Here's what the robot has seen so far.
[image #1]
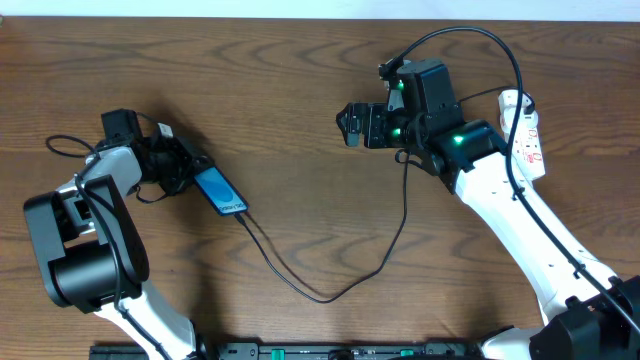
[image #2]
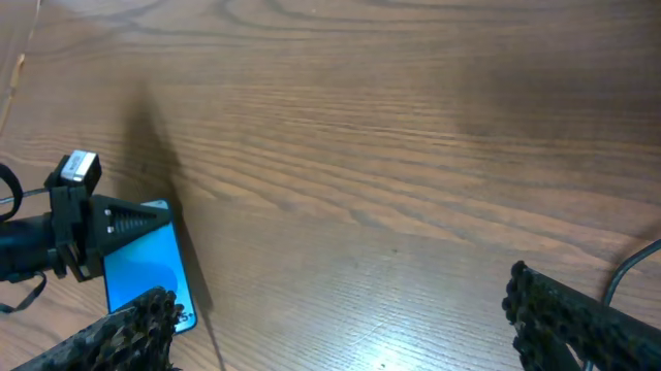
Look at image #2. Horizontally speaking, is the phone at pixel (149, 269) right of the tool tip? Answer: No.
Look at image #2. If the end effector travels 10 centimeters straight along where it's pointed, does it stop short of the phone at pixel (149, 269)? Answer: Yes.
